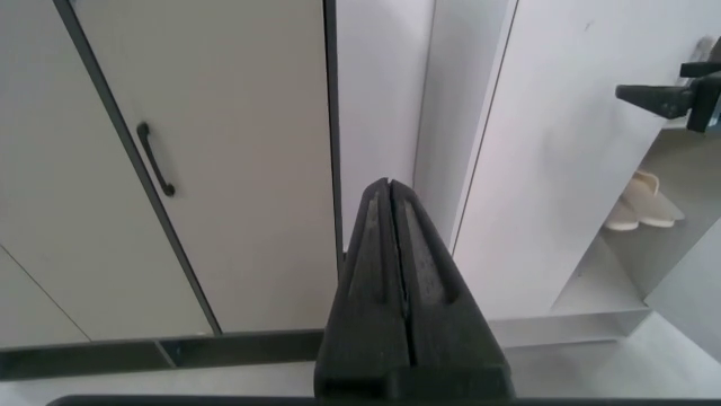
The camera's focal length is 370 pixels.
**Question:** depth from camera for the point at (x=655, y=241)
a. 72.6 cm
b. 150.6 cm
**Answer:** a

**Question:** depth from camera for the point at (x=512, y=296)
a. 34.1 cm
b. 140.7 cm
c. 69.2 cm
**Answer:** c

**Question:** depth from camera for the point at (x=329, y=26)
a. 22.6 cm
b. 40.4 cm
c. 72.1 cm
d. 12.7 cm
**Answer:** b

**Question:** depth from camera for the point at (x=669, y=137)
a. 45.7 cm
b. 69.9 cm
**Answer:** b

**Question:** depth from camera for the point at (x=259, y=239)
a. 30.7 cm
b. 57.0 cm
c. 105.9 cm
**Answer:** b

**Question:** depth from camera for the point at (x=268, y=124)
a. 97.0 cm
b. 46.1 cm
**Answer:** b

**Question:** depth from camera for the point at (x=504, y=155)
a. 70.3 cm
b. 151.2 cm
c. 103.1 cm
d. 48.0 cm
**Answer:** d

